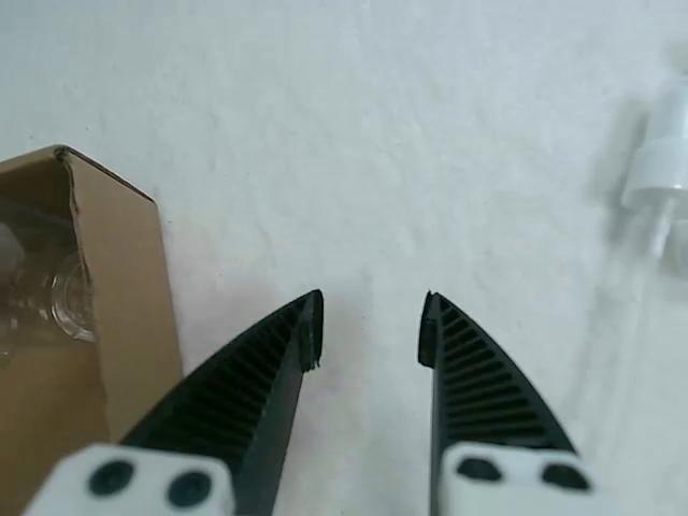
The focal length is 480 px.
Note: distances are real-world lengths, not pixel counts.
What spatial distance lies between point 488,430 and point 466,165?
125 mm

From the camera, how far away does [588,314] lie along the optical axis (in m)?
0.167

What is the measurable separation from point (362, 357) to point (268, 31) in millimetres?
153

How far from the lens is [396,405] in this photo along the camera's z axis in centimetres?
16.9

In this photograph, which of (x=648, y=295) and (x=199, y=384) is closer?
(x=199, y=384)

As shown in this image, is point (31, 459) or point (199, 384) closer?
point (199, 384)

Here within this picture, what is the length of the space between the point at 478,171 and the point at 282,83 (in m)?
0.096

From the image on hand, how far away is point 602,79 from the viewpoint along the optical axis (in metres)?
0.195

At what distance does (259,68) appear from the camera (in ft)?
0.720

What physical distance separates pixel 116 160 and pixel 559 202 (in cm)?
18.5

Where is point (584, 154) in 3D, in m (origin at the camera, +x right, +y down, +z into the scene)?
(0.088, -0.039, 0.184)

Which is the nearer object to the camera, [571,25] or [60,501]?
[60,501]

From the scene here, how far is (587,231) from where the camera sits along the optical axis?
17.5cm

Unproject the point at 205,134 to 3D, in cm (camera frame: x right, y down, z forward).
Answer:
(-6.5, -5.5, 21.5)

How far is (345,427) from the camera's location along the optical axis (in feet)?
0.556

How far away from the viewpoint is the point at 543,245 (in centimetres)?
17.6

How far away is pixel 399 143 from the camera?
19.5cm

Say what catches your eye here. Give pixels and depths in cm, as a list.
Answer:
- box [108,290]: 14.9 cm
